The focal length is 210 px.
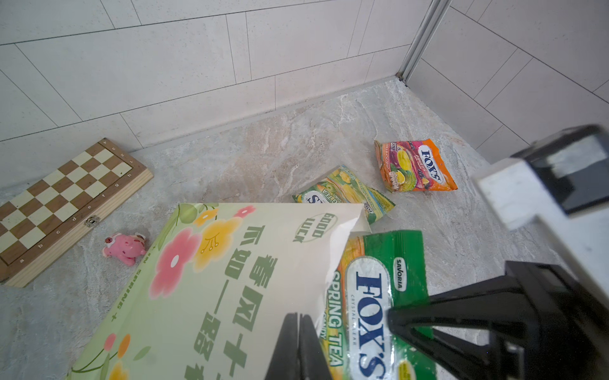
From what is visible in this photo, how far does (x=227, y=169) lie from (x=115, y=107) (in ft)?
0.739

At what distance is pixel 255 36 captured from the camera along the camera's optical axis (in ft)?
1.398

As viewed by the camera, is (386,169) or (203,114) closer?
(386,169)

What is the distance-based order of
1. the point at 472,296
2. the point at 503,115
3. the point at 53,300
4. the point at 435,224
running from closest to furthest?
the point at 472,296 < the point at 53,300 < the point at 435,224 < the point at 503,115

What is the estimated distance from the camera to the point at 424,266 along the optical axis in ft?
0.538

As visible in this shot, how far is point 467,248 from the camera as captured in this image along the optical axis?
1.371 feet

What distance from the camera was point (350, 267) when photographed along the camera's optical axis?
0.583ft

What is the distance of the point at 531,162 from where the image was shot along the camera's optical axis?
0.100 metres

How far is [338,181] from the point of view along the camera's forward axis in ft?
1.413

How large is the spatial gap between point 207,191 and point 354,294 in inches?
13.71

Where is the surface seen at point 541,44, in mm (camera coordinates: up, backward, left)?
(309, -447, -516)

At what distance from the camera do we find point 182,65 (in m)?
0.403

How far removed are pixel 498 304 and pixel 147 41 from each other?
0.526 metres

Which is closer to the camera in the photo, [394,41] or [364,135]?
[364,135]

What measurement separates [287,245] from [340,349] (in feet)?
0.289

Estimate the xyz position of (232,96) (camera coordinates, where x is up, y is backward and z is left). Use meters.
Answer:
(0.231, -0.498, 0.146)

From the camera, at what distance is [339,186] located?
0.424 meters

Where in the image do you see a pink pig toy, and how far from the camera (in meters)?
(126, 247), 0.331 meters
